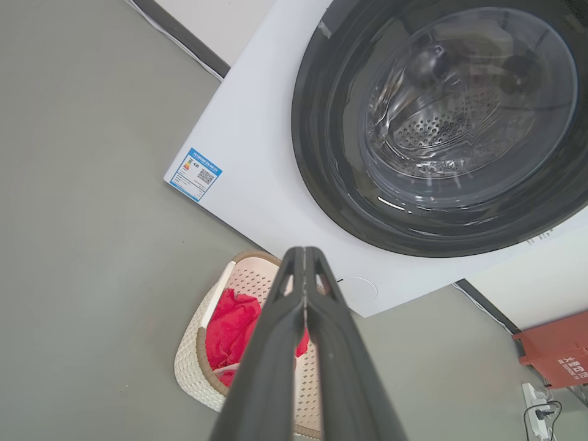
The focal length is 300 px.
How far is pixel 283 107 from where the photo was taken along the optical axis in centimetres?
49.5

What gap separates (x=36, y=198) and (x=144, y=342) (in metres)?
0.277

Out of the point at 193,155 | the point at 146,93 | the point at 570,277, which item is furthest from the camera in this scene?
the point at 570,277

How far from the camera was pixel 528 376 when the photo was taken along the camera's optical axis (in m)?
1.607

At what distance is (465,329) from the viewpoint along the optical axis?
1340 millimetres

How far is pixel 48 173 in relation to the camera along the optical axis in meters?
0.501

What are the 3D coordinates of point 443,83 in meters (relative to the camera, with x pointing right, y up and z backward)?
(0.233, 0.215, -0.463)

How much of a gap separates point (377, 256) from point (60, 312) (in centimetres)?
56.2

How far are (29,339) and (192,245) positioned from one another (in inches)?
11.43

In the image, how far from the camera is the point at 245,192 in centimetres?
62.1

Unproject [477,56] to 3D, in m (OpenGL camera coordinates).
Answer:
(0.268, 0.242, -0.429)

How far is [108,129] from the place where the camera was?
0.619 metres

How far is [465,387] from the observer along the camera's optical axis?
1.104m

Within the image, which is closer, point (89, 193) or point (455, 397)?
point (89, 193)

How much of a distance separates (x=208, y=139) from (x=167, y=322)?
0.331 m

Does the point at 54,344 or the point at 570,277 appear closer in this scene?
the point at 54,344

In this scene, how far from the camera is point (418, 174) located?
553 mm

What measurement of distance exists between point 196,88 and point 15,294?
2.272ft

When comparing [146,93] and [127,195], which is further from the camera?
[146,93]

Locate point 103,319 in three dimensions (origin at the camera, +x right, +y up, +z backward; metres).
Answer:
(-0.282, -0.146, -0.443)

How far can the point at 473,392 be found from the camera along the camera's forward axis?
1119mm

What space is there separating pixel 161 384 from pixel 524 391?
187.5cm

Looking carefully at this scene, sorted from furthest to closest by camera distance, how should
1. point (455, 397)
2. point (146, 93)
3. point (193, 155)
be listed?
point (455, 397), point (146, 93), point (193, 155)
